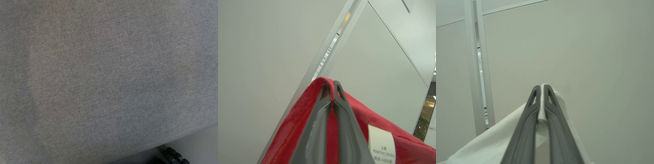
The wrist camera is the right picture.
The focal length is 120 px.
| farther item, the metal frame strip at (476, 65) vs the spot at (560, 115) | metal frame strip at (476, 65) |
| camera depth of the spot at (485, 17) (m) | 0.540 |
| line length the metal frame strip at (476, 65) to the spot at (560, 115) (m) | 0.551 |
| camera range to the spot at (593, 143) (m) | 0.459 |
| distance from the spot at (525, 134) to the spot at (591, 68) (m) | 0.487 |
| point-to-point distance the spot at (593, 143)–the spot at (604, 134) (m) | 0.051 |
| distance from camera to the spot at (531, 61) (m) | 0.509 |
